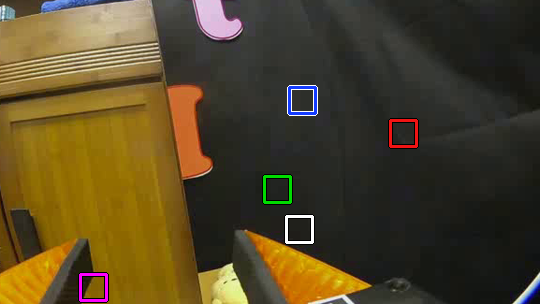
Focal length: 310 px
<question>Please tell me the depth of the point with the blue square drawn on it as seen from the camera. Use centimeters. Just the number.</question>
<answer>109.0</answer>
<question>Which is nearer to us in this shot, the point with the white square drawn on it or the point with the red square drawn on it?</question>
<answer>point with the red square drawn on it</answer>
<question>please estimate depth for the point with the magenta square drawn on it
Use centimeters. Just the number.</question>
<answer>37.5</answer>
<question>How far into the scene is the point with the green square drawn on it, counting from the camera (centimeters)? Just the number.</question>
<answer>105.7</answer>
